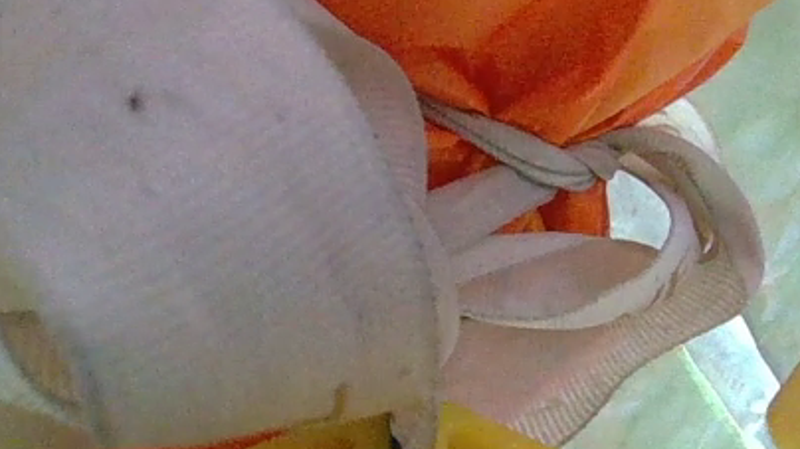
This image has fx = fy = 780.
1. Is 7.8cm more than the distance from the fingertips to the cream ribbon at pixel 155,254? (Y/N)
Y
